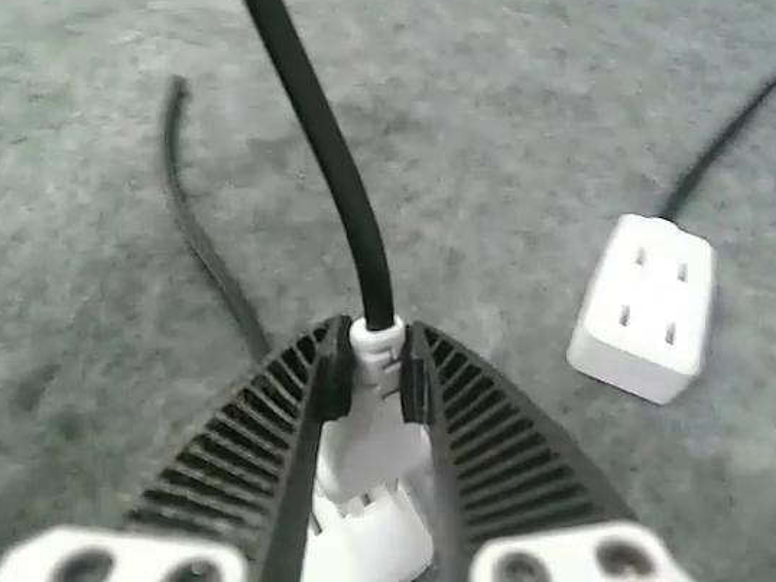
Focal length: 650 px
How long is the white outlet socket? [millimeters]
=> 50 mm or so.
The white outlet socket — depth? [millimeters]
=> Somewhere near 170 mm.
